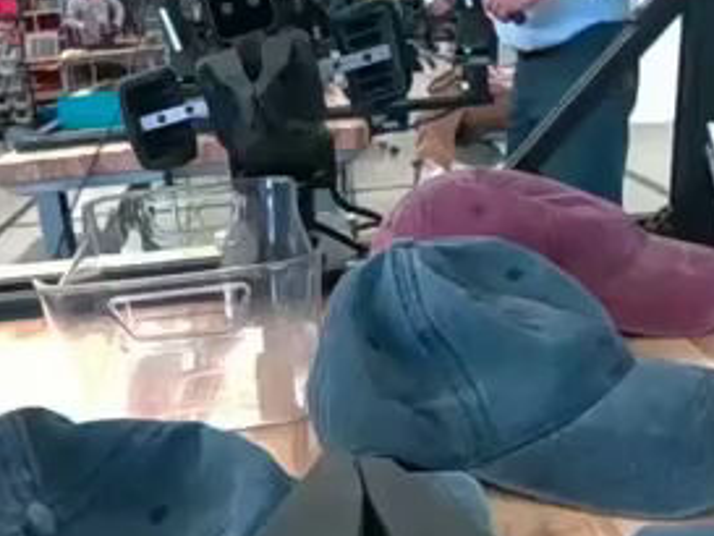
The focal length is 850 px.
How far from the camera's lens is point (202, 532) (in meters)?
0.365

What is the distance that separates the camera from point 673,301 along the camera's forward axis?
607 mm

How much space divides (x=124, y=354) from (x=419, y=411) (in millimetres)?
197

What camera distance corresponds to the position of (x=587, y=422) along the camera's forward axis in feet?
1.383

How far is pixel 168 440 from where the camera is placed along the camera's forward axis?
384 millimetres

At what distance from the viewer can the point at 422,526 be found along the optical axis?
83mm

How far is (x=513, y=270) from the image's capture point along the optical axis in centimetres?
49.9

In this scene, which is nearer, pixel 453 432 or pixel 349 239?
pixel 453 432

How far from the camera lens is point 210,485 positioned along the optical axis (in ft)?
1.230

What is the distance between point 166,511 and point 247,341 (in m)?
0.160

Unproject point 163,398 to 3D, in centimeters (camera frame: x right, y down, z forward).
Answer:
(-12.0, 8.1, 51.3)

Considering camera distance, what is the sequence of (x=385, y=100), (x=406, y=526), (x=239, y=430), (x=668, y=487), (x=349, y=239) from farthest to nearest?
(x=349, y=239), (x=385, y=100), (x=239, y=430), (x=668, y=487), (x=406, y=526)

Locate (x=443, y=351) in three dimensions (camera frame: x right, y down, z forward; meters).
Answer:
(0.044, 0.044, 0.438)

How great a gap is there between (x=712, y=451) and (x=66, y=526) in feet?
0.997

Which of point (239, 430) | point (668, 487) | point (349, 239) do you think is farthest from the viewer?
point (349, 239)

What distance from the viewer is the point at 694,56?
0.760m

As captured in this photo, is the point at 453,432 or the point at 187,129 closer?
the point at 453,432

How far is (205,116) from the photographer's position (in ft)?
1.891

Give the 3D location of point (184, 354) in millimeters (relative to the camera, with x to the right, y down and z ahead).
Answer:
(-107, 54, 516)

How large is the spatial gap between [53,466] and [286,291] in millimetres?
194

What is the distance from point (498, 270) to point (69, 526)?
276 mm

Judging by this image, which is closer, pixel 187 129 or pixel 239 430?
pixel 239 430

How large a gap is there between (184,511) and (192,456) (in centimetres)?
2.5
